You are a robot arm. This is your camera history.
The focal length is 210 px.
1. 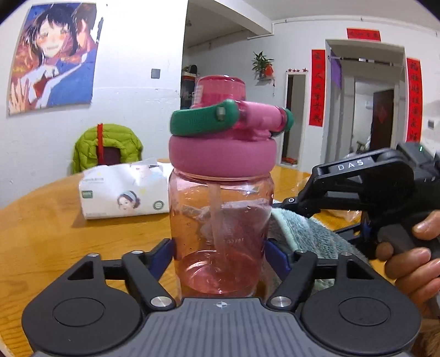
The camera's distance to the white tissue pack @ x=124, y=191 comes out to 0.31 metres.
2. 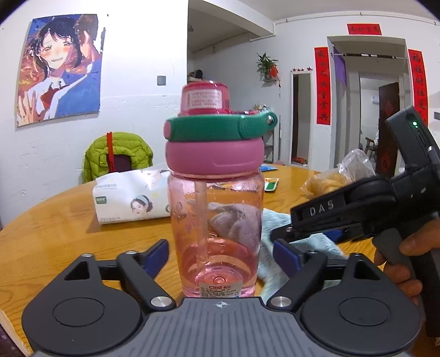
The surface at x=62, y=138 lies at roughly 1.09 metres from the camera.
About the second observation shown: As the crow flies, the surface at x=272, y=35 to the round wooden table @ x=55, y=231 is 3.49 metres.
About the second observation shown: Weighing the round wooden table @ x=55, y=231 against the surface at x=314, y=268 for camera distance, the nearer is the surface at x=314, y=268.
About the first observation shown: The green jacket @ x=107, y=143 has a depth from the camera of 1.22 metres.
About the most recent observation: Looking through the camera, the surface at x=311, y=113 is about 2.50 metres away.
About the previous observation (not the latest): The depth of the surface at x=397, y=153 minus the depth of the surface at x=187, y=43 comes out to -3.17 metres.
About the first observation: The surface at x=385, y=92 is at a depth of 2.66 metres.
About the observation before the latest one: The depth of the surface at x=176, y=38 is 1.51 metres.
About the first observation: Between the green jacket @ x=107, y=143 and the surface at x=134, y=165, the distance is 1.13 metres.
